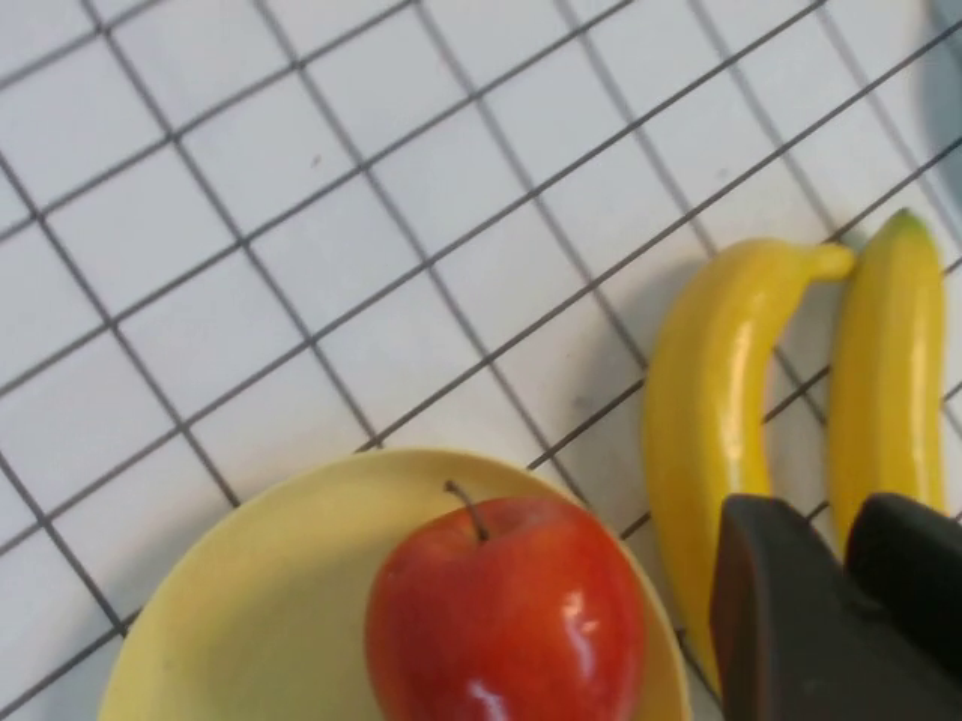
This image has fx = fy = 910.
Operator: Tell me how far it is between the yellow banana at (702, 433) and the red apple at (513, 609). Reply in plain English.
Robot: roughly 97mm
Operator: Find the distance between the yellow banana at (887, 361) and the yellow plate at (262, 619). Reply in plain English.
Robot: Roughly 236mm.
